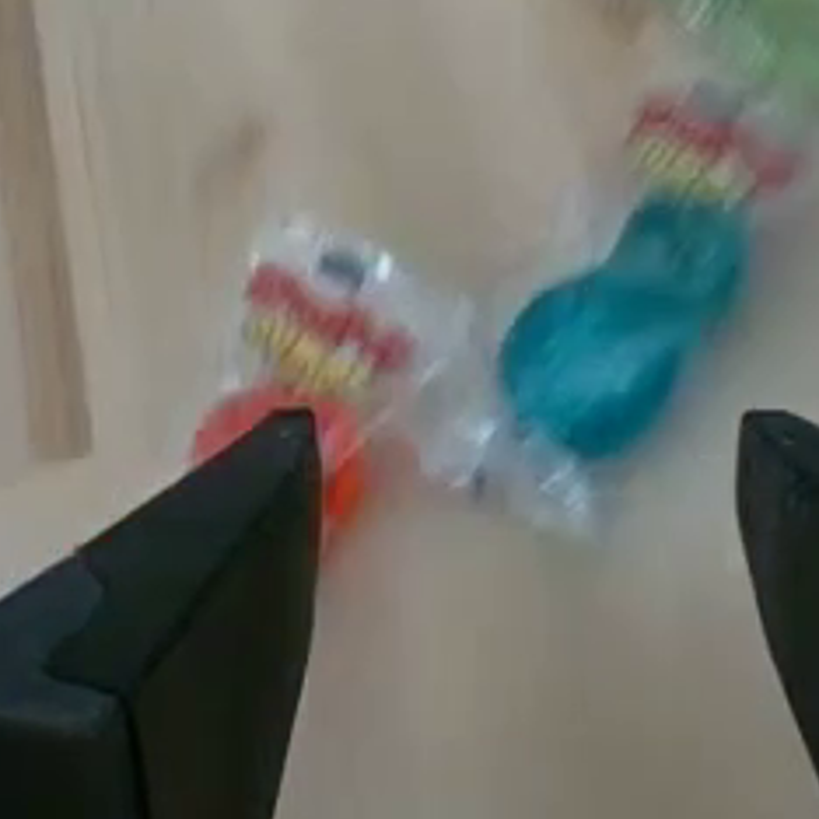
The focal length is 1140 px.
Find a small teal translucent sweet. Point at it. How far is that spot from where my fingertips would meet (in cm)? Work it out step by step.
Where the fingertips would meet: pixel (535, 457), depth ≈ 11.0 cm
Small teal translucent sweet: pixel (596, 351), depth ≈ 15.9 cm
Forward = object depth - fingertip depth = 15.9 - 11.0 = 4.9 cm
Right of the fingertips ≈ 1.3 cm
Down from the fingertips ≈ -0.6 cm
Distance = √(forward² + right² + down²) = √(4.9² + 1.3² + (-0.6)²) = 5.1 cm
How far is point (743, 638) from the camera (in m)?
0.151
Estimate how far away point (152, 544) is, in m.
0.076
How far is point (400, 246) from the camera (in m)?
0.182
